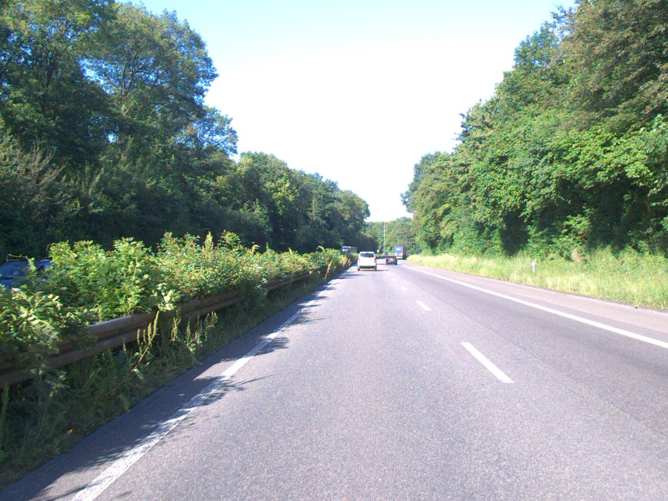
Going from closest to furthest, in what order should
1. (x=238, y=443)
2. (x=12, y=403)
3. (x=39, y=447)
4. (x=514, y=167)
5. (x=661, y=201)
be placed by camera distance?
(x=39, y=447) → (x=238, y=443) → (x=12, y=403) → (x=661, y=201) → (x=514, y=167)

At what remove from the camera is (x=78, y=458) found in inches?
222

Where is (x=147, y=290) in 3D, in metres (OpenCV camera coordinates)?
(-2.38, 0.49, 9.72)

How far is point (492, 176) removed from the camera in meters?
51.8

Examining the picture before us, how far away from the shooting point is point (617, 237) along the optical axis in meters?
35.3

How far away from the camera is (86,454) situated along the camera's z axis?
5740mm

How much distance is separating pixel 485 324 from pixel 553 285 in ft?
60.7

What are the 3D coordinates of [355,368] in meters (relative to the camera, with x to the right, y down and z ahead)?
(0.29, 1.50, 9.98)

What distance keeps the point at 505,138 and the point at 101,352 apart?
48925 mm

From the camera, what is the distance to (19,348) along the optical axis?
5.90 meters

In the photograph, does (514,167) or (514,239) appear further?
(514,239)

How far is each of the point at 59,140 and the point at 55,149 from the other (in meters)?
4.24

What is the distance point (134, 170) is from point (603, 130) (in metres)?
41.0

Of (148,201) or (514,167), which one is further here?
(148,201)

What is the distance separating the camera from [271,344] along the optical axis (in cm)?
1255

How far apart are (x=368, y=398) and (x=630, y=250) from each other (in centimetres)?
2953

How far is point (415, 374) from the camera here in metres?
9.39

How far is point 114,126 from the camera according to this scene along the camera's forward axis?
249ft

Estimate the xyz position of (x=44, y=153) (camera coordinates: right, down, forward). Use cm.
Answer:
(-2108, -673, 5601)

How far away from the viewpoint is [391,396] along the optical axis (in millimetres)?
7927

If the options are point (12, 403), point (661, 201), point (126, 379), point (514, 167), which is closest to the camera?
point (12, 403)

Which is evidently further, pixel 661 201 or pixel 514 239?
pixel 514 239

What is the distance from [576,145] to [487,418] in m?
25.8
